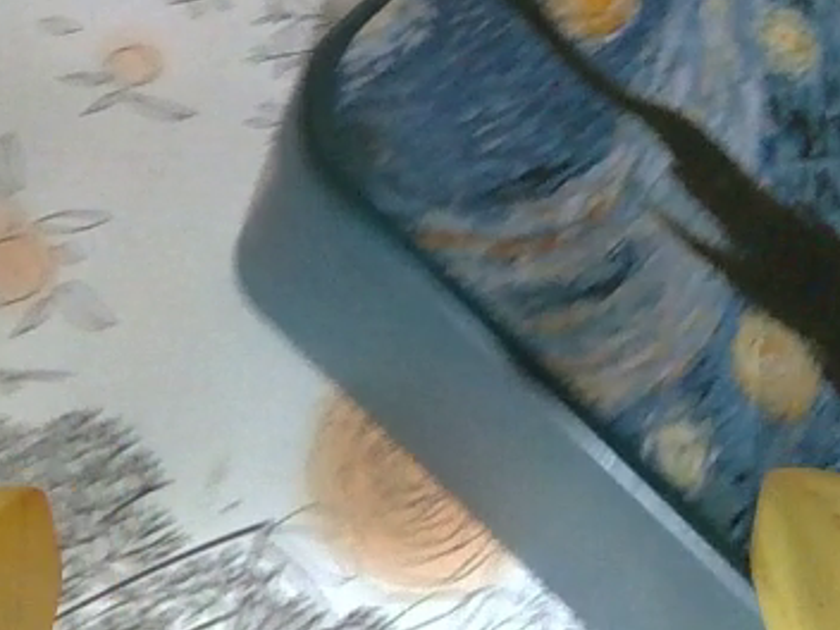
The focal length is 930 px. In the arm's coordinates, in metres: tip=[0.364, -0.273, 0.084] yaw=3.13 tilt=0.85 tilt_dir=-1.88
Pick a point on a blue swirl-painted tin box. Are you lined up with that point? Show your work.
Blue swirl-painted tin box: at (719, 168)
Where the gripper would land, going straight down: (277, 528)
Error right in the picture ≈ 0.036 m
Error up in the picture ≈ 0.038 m
Picture right, in the arm's axes = (cos(yaw), sin(yaw)) = (cos(3.13), sin(3.13)) = (-1.000, 0.012)
Picture up, in the arm's axes = (-sin(yaw), cos(yaw)) = (-0.012, -1.000)
Move = error right · picture right + error up · picture up = 0.036 · (-1.000, 0.012) + 0.038 · (-0.012, -1.000) = (-0.036, -0.038) m
Target = tip + move = (0.364, -0.273) + (-0.036, -0.038) = (0.328, -0.311) m
Length of the move = √((-0.036)² + (-0.038)²) = 0.052 m
Lined up (within 0.02 m)? 0.052 ≥ 0.02, so no
